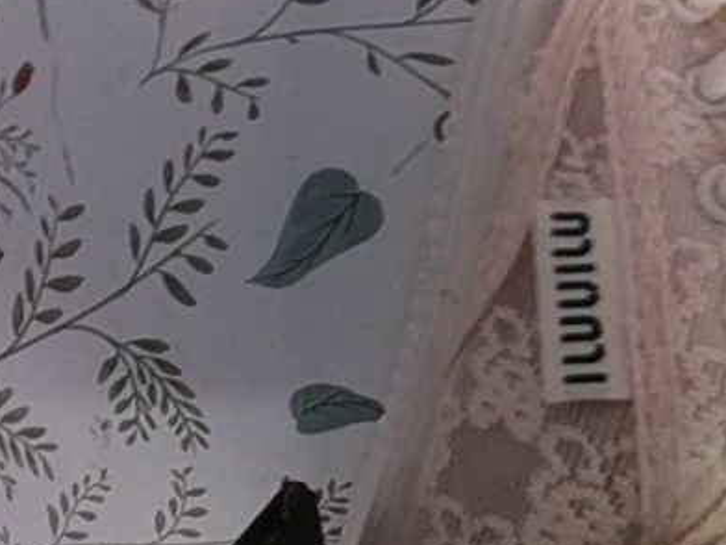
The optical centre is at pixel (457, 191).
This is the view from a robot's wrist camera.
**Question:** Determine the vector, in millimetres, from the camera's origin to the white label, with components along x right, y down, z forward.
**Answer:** (14, 7, 74)

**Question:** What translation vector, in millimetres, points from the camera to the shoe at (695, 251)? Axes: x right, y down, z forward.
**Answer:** (29, 7, 73)

